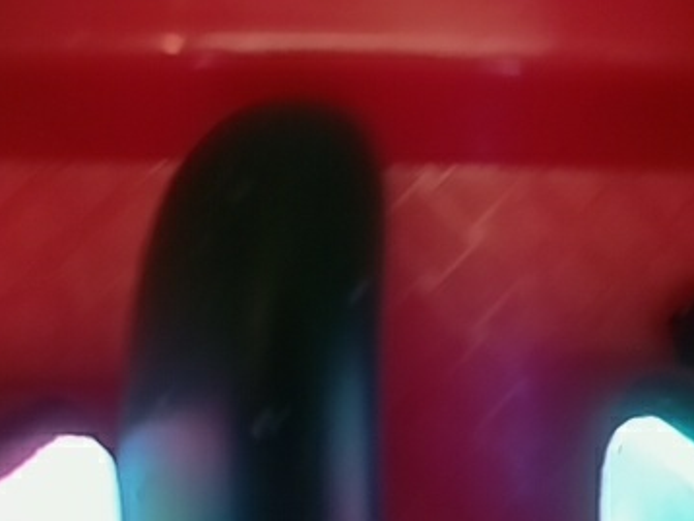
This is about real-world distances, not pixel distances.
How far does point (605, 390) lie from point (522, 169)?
0.030m

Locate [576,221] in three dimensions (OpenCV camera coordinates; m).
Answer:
(0.029, -0.005, 0.081)

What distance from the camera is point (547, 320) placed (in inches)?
3.20

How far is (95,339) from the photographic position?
0.080 metres

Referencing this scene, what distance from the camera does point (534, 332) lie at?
0.266ft

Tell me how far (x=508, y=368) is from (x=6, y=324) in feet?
0.207

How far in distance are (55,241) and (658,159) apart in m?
0.078

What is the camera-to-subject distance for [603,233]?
81 mm

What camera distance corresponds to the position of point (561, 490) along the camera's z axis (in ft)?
0.268

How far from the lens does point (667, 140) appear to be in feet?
0.267

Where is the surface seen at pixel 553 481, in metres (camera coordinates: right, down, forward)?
(0.026, 0.027, 0.082)

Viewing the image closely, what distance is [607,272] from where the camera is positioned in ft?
0.267

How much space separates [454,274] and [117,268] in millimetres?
42

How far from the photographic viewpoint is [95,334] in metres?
0.080

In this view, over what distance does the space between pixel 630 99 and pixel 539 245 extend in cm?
2.3

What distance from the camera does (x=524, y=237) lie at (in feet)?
0.266

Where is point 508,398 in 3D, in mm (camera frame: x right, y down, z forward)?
(20, 17, 81)
